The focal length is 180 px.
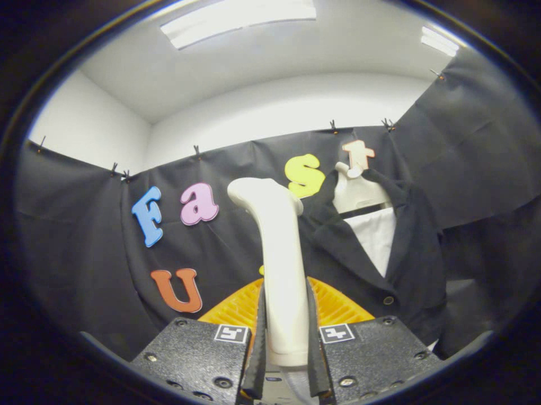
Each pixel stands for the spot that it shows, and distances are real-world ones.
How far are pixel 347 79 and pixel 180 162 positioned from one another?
1.530 meters

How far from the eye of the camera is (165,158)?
121.4 centimetres

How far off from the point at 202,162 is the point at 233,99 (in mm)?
793

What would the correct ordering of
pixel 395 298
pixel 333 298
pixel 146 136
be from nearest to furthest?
pixel 333 298
pixel 395 298
pixel 146 136

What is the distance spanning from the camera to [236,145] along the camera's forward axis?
913mm

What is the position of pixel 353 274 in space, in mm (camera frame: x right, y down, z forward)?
(150, 154, 284)

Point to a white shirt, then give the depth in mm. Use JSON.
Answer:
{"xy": [378, 233], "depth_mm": 318}

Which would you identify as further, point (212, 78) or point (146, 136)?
point (146, 136)

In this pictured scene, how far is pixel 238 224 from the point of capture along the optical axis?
79.9cm

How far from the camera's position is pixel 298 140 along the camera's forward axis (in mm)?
936

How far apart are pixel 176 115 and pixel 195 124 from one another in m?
0.364

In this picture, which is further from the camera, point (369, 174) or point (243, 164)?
point (243, 164)

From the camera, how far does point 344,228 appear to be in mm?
313

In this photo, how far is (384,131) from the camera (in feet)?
3.125

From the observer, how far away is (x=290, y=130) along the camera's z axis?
978 mm

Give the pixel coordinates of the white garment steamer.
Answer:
(276, 247)

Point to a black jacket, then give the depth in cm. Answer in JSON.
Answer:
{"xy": [407, 253], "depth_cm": 27.5}

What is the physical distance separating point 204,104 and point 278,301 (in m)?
1.711

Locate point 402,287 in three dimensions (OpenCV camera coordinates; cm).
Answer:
(26.2, 20.2, 25.4)

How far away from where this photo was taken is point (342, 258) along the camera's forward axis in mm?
290

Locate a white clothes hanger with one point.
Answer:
(359,191)
